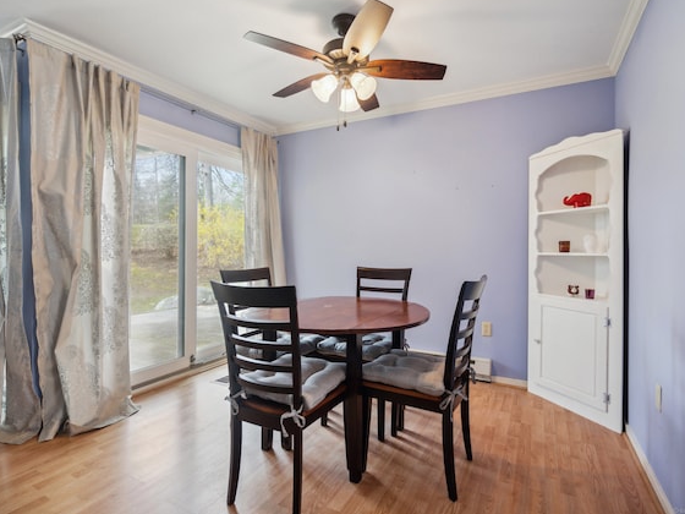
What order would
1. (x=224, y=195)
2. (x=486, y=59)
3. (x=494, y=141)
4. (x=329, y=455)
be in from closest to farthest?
(x=329, y=455) → (x=486, y=59) → (x=494, y=141) → (x=224, y=195)

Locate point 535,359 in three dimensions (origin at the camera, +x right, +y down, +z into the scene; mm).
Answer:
(1474, 779, 2686)

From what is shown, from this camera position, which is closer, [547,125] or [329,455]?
[329,455]

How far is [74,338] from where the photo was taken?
2238mm

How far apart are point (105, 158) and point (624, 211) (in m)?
3.42

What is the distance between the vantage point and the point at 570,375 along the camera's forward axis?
2.44 meters

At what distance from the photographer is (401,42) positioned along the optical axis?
2.30m

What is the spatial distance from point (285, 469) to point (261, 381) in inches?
22.3

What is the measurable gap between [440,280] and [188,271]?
224 cm

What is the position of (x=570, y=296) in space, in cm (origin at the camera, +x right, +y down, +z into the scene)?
(163, 28, 249)

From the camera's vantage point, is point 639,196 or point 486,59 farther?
point 486,59

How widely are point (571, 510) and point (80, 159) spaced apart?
3.20 m

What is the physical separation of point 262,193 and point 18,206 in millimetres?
2017

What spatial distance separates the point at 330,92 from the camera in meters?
2.07

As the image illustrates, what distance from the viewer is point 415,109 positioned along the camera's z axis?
3254mm

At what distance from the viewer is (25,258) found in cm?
216

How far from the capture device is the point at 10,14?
2064 mm

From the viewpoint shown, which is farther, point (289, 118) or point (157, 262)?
point (289, 118)

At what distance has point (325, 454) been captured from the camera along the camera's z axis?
77.2 inches

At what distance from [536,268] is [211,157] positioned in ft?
9.89

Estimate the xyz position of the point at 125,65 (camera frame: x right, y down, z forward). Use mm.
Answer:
(-1546, -1369, 2608)

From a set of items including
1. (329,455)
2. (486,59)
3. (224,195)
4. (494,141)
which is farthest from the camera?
(224,195)

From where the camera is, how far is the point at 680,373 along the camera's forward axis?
1389mm
